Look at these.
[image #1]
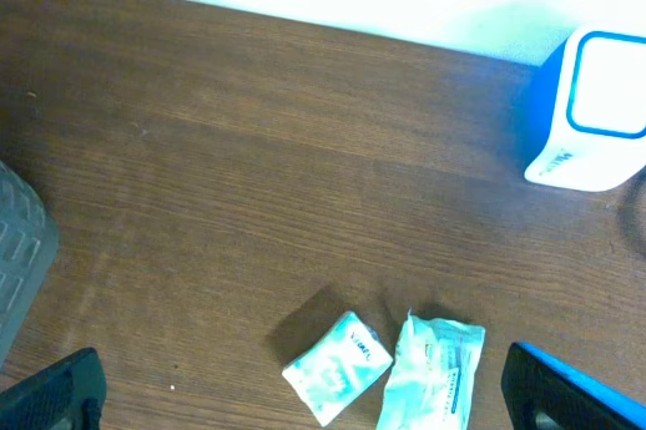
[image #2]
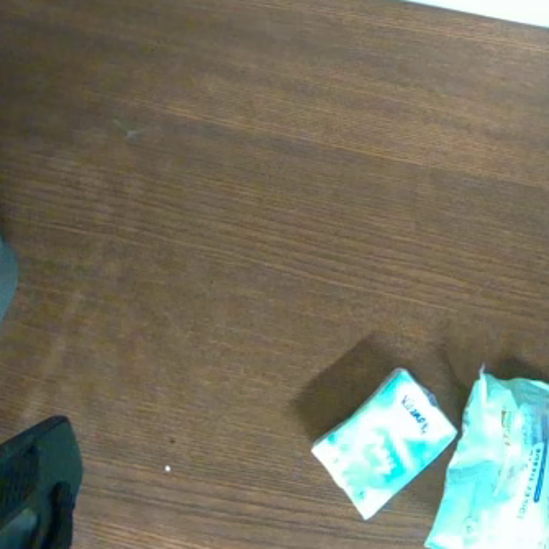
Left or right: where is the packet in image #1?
Right.

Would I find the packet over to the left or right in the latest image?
Right.

